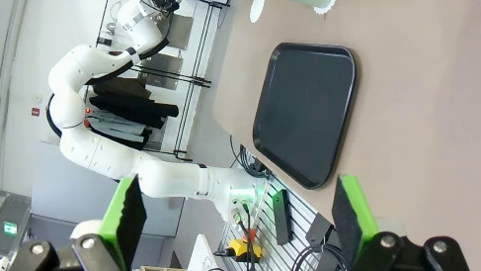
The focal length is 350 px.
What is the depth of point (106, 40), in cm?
435.8
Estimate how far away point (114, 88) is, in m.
4.166
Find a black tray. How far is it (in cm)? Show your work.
Position in the image: (299, 127)
Opposite edges: (287, 174), (319, 46)
Apparent span = √((319 − 287)² + (174 − 46)²) = 132 px
Actual span ≈ 26.5 cm
Distance from the camera = focal length × actual span / apparent span = 350 × 26.5 / 132 = 70.3 cm
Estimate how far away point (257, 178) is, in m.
1.099
